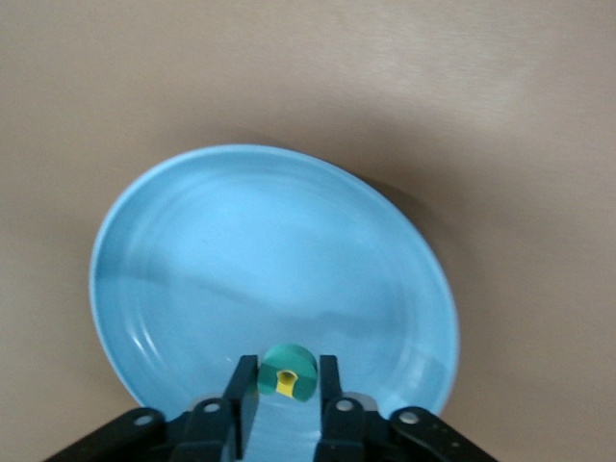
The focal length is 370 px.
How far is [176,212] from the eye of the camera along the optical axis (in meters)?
0.200

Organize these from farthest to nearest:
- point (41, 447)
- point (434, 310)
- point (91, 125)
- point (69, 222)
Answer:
point (41, 447) > point (69, 222) > point (91, 125) > point (434, 310)

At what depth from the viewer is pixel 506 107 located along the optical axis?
0.164 meters

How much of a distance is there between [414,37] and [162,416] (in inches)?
6.89

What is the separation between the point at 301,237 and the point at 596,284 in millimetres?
147

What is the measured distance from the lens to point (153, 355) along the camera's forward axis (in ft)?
0.755

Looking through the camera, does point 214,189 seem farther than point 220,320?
No

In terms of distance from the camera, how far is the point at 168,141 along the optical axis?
0.656 feet

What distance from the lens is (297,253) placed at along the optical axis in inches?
7.83

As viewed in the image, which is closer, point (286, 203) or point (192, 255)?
point (286, 203)

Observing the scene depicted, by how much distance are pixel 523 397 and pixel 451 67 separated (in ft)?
0.593

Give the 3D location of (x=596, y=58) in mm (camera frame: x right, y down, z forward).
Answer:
(117, -73, 152)

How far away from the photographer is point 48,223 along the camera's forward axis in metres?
0.233

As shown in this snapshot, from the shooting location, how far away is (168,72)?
0.188 m

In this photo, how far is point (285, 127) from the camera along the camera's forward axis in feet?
0.610

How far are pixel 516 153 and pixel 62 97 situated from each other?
23.7cm

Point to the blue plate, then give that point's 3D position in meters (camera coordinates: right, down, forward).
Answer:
[192, 240], at (-0.065, 0.003, 0.207)

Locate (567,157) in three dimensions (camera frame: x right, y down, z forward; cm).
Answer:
(11.5, -3.5, 16.5)
